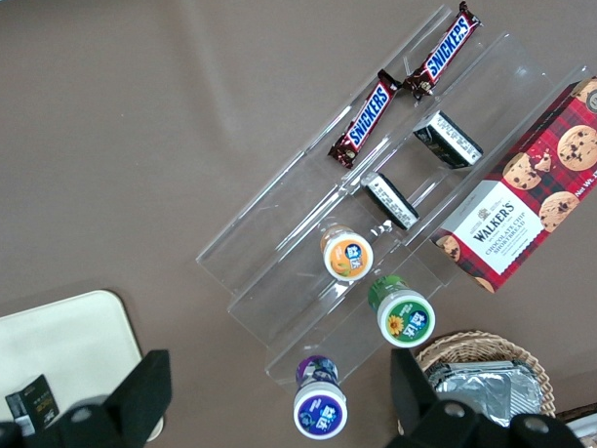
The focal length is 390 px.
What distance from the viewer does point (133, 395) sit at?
0.114 m

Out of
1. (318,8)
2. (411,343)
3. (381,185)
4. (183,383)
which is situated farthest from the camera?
(183,383)

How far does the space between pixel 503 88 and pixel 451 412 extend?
56.8 cm

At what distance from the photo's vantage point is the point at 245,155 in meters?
0.560

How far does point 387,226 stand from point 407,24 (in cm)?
28.6

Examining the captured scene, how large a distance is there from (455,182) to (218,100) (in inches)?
14.25

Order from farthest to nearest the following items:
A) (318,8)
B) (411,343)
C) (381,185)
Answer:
(318,8) → (381,185) → (411,343)

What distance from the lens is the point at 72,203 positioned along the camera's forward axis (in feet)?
1.842

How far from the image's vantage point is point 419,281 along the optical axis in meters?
0.560

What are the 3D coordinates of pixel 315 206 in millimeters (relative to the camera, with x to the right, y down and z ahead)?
(25, -26, 564)

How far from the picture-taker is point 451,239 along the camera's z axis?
0.405m

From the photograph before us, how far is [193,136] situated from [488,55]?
1.420 ft

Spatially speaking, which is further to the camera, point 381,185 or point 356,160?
point 356,160

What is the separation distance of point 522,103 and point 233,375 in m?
0.581

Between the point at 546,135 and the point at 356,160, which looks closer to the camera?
the point at 546,135

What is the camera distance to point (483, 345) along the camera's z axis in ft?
1.811

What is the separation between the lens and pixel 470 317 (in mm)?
590

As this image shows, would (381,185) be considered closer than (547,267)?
Yes

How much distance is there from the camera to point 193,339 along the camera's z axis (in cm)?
58.9

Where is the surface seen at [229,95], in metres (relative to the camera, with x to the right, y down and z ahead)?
(-0.097, -0.183, 0.550)

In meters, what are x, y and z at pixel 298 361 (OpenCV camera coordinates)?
(0.001, 0.198, 0.559)

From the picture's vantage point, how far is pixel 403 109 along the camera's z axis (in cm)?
55.3

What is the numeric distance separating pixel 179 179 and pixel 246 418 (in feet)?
1.240
